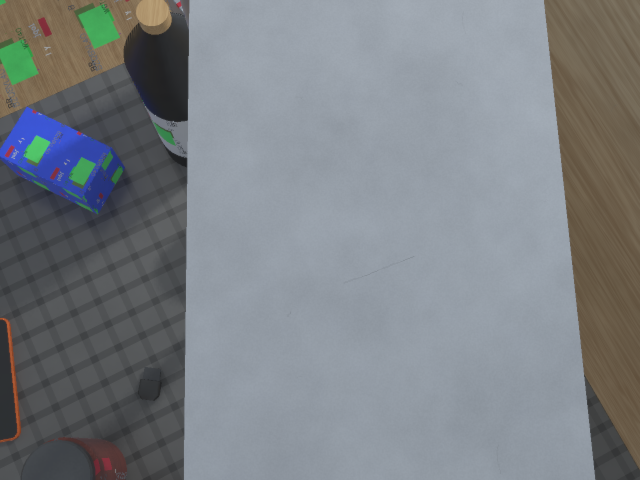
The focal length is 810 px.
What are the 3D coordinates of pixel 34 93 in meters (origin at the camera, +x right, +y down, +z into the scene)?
(-0.702, -0.360, 2.002)

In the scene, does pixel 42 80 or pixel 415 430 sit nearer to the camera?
pixel 415 430

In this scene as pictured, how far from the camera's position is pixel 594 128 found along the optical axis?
3.418 ft

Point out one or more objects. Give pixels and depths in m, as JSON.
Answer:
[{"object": "plug", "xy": [150, 384], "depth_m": 0.959}]

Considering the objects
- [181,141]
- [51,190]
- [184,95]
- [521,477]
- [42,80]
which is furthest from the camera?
[42,80]

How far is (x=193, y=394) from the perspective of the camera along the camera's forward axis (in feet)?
1.112

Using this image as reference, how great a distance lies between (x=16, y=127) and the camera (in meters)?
0.971

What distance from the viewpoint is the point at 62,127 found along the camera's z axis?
3.188ft

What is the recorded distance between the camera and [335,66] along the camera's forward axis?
14.81 inches

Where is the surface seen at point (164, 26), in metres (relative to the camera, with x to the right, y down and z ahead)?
(-0.144, -0.197, 0.752)

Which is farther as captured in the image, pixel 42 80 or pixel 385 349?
pixel 42 80

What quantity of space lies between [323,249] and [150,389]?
0.659 m

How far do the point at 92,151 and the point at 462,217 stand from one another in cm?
69.7

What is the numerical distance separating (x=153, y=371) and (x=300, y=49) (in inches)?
26.09

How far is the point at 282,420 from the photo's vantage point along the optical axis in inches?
13.26

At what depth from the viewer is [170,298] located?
99.6cm

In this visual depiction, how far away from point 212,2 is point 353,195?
4.54 inches

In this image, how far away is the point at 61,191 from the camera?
98.5 centimetres
